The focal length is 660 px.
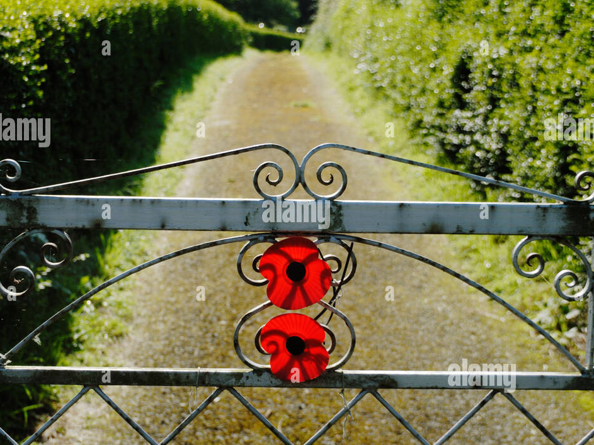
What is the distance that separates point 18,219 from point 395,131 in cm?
863

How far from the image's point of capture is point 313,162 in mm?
9412

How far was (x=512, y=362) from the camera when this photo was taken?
187 inches

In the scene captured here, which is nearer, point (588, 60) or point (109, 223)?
point (109, 223)

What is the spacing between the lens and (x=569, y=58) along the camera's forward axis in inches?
199

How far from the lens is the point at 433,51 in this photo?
866 centimetres

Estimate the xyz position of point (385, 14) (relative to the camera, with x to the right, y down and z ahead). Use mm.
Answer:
(1760, -4128, 13215)

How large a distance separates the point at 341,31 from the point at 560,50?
53.0ft

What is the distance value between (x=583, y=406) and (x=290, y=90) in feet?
39.8

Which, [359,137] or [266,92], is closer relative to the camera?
[359,137]

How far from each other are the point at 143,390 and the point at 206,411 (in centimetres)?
56

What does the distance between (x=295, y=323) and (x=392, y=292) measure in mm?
3572

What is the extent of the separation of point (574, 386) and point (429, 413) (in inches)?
84.9

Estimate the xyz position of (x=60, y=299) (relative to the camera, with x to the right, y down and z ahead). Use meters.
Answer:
(-1.81, 0.59, 5.04)

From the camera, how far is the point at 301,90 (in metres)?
15.5

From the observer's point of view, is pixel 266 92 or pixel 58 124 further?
pixel 266 92

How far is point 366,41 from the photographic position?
1450cm

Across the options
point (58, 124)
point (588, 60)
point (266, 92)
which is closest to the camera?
point (588, 60)

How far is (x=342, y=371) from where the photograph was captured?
2.15 metres

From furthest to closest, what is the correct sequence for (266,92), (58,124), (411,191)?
(266,92), (411,191), (58,124)

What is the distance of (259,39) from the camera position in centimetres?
4248

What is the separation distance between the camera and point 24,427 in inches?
149

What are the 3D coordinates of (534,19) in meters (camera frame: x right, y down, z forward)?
(2.09, -1.79, 5.88)
